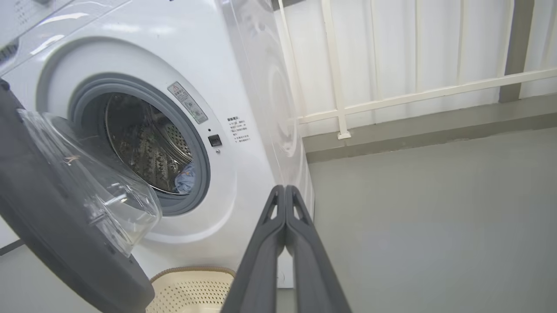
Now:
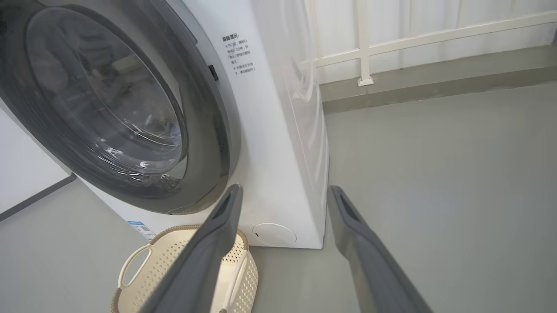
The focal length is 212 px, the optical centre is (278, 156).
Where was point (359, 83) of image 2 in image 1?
[339, 137]
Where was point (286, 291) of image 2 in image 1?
out of view
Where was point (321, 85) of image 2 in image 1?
[305, 138]
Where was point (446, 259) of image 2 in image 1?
[416, 295]
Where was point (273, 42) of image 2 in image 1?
[263, 120]
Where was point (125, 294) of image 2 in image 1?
out of view
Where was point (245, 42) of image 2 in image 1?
[243, 122]
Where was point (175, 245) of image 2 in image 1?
[168, 287]
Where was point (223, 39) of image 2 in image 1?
[228, 119]
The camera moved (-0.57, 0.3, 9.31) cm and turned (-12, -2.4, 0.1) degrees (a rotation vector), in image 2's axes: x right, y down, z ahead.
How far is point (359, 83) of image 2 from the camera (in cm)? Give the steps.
Match in image 1: (339, 137)
Lens distortion: small
With the camera's turn undone = (339, 137) rotated by (12, 2.4, -0.1) degrees = (352, 90)
Disparity in x = 352 − 359 = -7 px, too small to triangulate
Estimated depth ≈ 101.3 cm
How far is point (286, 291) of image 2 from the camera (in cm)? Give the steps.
Match in image 1: out of view, so can't triangulate
Estimated depth ≈ 46.3 cm
